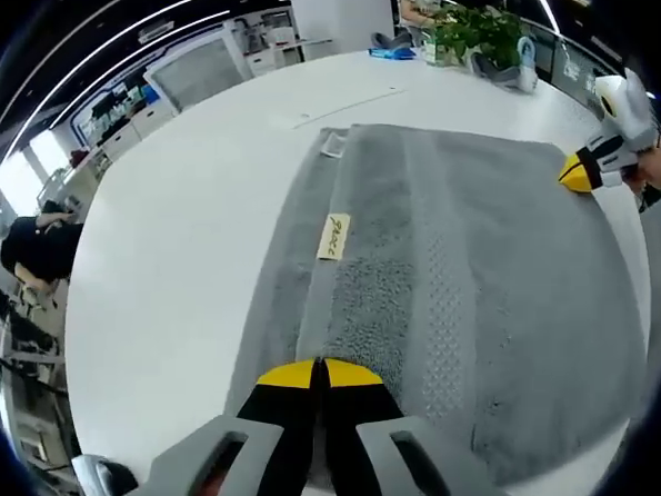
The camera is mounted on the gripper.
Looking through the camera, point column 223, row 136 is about 13.4 in away.
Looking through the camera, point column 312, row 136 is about 10.9 in away.
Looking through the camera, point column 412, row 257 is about 5.5 in away.
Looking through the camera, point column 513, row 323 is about 4.1 in away.
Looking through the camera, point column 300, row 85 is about 18.5 in away.
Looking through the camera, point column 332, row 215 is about 6.8 in away.
